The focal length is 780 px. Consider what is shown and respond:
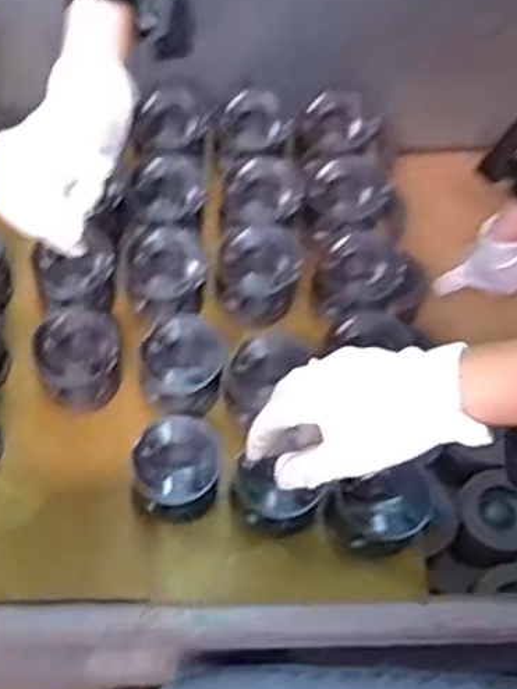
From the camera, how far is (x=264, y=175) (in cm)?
91.7

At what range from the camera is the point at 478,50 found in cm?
100.6

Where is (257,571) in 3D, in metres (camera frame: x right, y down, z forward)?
(-0.002, 0.232, 0.776)

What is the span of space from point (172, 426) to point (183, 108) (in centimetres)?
41.6

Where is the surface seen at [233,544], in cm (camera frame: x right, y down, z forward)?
(-2.6, 20.5, 77.5)

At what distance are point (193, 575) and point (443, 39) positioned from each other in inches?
26.86

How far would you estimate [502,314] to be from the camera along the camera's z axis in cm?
117.7

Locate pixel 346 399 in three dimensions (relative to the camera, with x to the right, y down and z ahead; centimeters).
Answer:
(5.1, 3.6, 48.4)

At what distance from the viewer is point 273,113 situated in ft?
3.262

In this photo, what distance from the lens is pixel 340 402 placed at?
0.483 metres

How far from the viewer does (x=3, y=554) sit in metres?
0.773

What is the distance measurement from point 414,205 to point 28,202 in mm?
664

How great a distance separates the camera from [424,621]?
0.403 m

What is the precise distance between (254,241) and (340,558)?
13.95 inches

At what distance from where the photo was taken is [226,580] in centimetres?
76.9

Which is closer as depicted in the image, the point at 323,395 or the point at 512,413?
the point at 512,413

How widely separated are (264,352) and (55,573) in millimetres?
330

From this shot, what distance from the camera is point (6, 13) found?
86.8cm

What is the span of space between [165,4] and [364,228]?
1.177 ft
